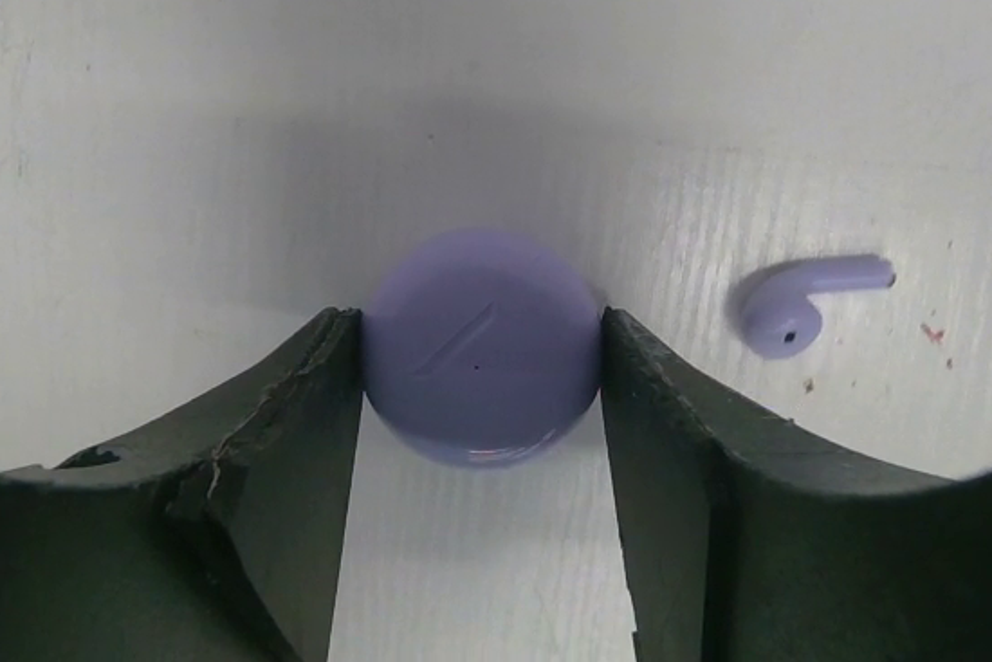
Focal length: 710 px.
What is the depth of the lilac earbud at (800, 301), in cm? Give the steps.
Real span ≈ 3.0 cm
Opposite edges: (745, 342), (863, 256)
Apparent span = sqrt((863 - 745)^2 + (342 - 256)^2) = 146 px
Depth = focal length * real span / apparent span = 710 * 3.0 / 146 = 14.6 cm
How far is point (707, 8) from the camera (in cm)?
14.1
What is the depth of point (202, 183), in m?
0.15
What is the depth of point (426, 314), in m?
0.13
